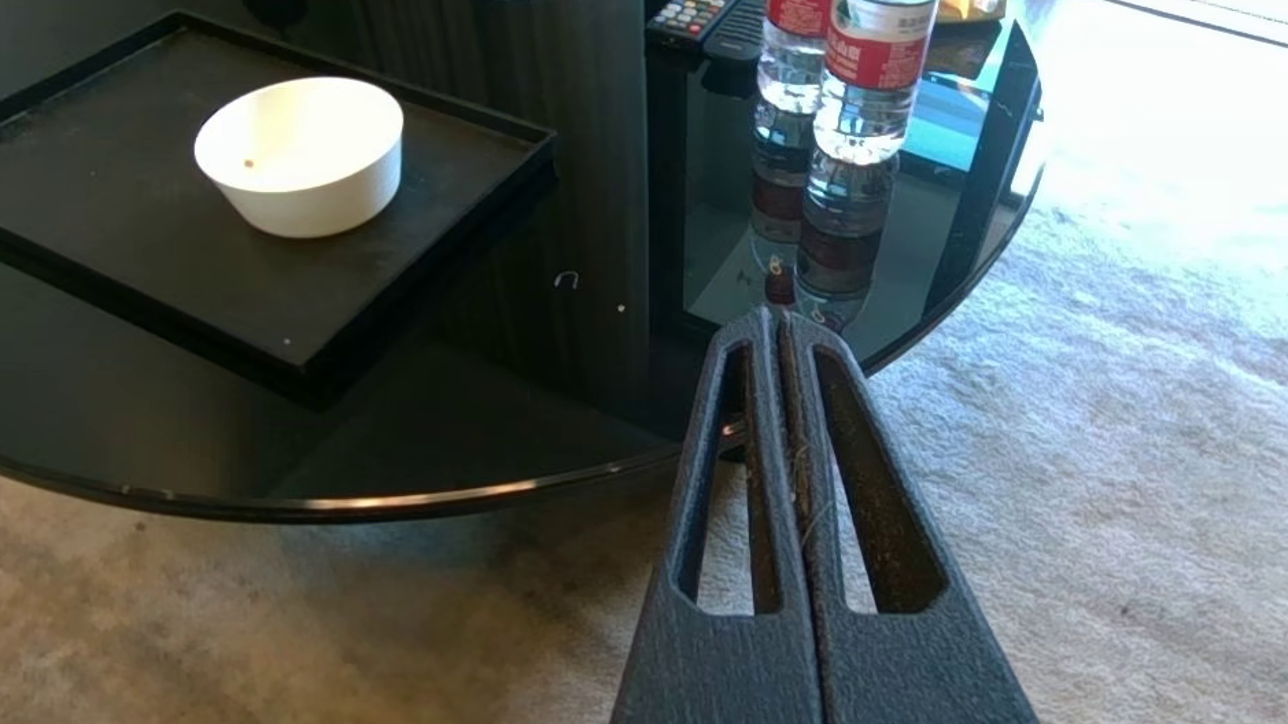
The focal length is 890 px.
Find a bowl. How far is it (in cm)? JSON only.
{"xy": [298, 146], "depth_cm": 56.4}
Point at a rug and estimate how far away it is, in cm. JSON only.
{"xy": [109, 667], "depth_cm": 80.3}
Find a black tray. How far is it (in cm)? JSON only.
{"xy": [61, 184], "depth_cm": 56.8}
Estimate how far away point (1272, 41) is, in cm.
165.3
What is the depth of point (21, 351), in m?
0.475
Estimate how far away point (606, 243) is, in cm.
55.4
